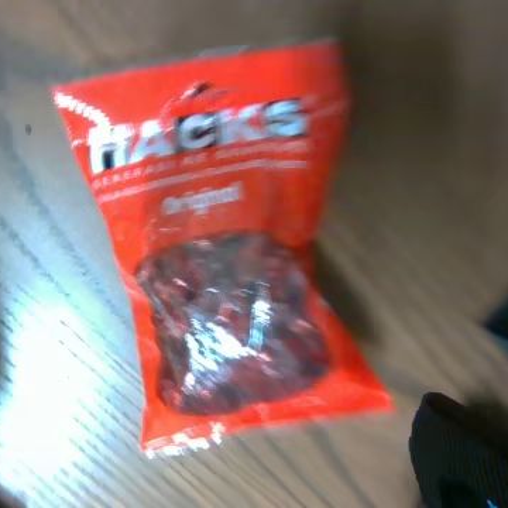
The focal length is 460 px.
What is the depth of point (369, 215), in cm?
21.3
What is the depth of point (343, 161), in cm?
20.8
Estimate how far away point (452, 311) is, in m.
0.224
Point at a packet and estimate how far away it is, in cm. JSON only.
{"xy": [208, 134], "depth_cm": 17.7}
